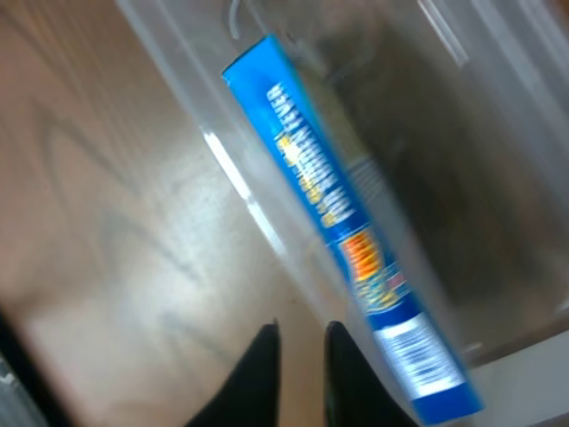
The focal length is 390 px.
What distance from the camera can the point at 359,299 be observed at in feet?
0.499

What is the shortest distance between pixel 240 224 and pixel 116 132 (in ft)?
0.397

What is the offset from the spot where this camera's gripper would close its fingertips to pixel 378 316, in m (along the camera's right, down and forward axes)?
(0.033, 0.006, 0.055)

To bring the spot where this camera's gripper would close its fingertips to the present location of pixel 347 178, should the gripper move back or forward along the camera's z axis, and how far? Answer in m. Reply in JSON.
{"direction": "forward", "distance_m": 0.053}

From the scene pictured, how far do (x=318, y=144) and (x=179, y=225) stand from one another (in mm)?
183

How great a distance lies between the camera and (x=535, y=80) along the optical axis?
210mm

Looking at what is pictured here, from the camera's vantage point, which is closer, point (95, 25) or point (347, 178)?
point (347, 178)

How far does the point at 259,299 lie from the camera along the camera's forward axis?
0.290 m

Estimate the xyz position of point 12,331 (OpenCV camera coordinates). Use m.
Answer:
(-0.261, 0.113, 0.379)

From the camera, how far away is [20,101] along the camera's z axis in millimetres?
324

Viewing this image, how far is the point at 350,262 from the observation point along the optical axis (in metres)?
0.149

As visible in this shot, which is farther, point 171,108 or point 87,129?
point 87,129

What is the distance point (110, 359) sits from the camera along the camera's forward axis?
34.7 cm

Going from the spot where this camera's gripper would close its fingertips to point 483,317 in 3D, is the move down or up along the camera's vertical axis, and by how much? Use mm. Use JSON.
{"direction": "down", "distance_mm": 33}

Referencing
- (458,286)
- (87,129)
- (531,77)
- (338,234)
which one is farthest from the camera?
(87,129)

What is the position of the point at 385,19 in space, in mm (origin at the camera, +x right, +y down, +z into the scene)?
(62, -117, 229)

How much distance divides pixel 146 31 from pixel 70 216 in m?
0.164

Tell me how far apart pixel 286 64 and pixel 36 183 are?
28.7 cm

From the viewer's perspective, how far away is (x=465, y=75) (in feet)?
0.724

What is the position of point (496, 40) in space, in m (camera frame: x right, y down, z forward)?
(0.121, -0.099, 0.213)

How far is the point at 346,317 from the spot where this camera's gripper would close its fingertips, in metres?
0.185

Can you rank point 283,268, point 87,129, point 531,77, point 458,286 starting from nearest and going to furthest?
point 531,77 → point 458,286 → point 283,268 → point 87,129

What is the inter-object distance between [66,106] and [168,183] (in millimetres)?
107

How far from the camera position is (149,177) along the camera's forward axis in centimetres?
29.9

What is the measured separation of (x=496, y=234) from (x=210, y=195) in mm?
195

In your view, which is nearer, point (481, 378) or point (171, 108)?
point (481, 378)

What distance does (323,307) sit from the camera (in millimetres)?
275
